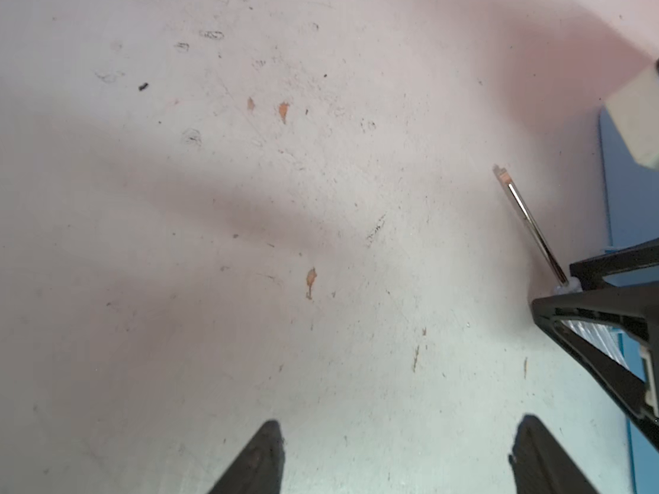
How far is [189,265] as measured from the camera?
5.60 inches

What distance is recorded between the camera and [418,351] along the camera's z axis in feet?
0.564

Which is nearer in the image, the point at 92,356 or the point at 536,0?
the point at 92,356

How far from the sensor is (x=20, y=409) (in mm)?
124

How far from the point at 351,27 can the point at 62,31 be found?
0.106 metres

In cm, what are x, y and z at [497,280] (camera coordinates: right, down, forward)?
(8.7, 1.6, 19.4)

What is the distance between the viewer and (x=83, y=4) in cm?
13.9

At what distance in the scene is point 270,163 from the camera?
15.6 centimetres

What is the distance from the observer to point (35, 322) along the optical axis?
0.416 ft

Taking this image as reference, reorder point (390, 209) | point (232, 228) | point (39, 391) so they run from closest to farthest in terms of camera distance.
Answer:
point (39, 391) < point (232, 228) < point (390, 209)

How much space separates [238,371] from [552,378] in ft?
0.532

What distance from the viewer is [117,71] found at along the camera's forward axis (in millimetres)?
141

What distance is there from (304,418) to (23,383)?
80 mm

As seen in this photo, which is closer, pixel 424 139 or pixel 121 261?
pixel 121 261

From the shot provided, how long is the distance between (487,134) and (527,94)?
1.91 inches

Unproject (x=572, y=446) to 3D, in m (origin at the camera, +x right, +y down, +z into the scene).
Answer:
(0.131, 0.101, 0.201)

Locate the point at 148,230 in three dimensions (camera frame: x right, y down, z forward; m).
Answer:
(-0.056, -0.006, 0.139)

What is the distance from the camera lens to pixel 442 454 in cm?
17.1

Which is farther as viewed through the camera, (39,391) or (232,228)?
(232,228)

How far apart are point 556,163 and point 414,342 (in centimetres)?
14.4

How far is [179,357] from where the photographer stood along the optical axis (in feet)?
0.454

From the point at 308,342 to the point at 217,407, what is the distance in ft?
0.114

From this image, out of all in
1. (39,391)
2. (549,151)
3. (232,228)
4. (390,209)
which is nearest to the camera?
(39,391)
